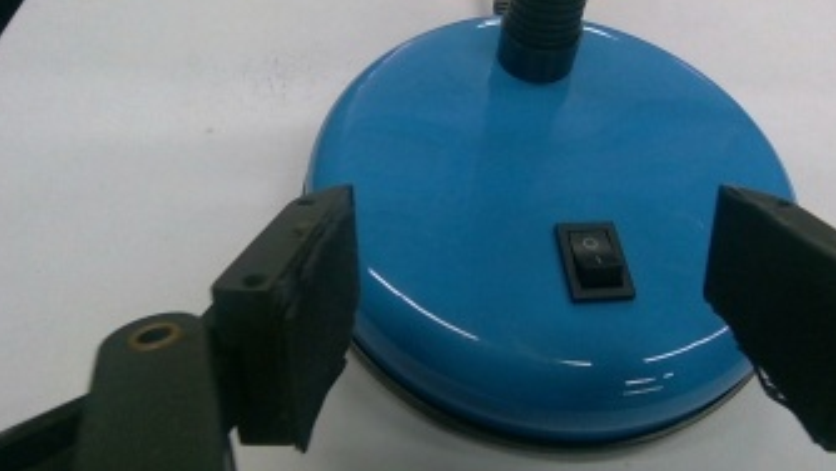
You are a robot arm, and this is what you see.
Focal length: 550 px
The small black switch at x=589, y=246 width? About 1.5 centimetres
